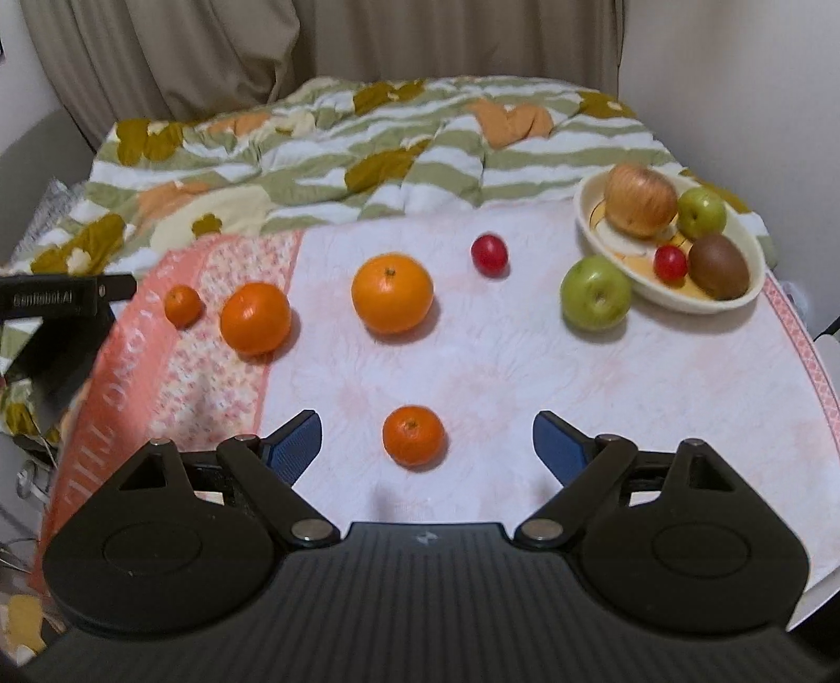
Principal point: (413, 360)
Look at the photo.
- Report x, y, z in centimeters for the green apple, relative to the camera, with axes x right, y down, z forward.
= (11.6, -2.1, 24.9)
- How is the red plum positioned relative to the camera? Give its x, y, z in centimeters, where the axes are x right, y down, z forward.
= (5.2, -5.5, 30.6)
